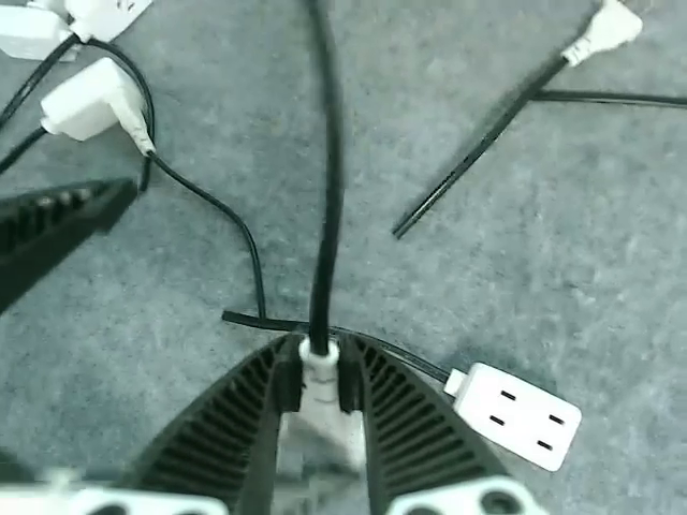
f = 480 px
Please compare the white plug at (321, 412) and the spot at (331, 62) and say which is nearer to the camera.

The white plug at (321, 412)

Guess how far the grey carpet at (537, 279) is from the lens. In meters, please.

0.237 m

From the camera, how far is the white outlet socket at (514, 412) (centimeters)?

21.0 cm

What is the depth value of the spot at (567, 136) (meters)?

0.250 m

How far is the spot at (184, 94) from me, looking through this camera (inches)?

11.6 in

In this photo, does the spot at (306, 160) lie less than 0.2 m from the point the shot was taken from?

No

